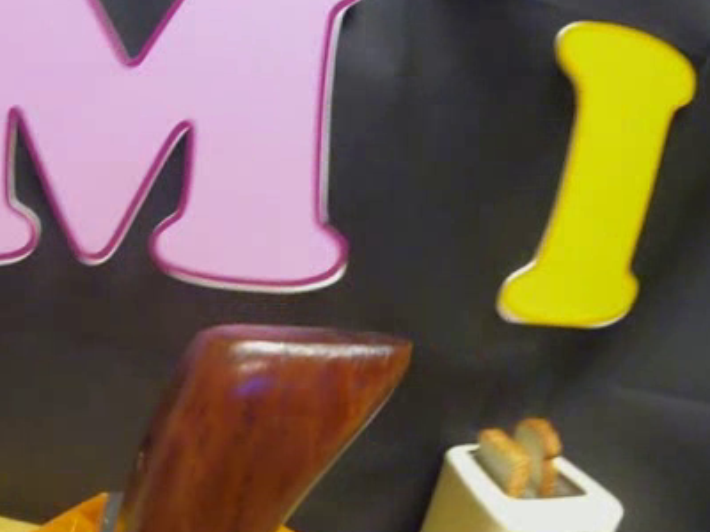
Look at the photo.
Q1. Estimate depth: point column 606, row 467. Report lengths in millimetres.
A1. About 559mm.

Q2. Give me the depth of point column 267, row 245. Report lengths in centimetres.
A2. About 44.0cm.

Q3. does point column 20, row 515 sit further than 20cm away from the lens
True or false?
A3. True.

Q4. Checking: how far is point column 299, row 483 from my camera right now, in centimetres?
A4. About 7.3cm.

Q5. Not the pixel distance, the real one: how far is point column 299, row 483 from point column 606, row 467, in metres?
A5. About 0.610m.

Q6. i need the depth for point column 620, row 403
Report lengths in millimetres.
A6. About 546mm.

